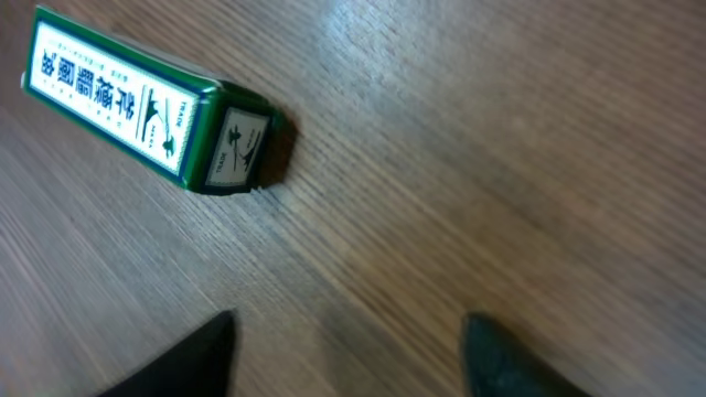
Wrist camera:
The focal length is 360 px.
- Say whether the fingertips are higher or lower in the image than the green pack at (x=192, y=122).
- Lower
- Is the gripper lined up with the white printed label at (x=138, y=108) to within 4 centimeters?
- No
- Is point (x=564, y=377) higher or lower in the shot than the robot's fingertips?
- Lower
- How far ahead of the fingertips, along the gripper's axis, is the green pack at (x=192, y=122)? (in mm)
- 25 millimeters
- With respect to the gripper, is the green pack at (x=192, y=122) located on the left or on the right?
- Left
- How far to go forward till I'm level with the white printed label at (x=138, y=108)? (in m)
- 0.034 meters
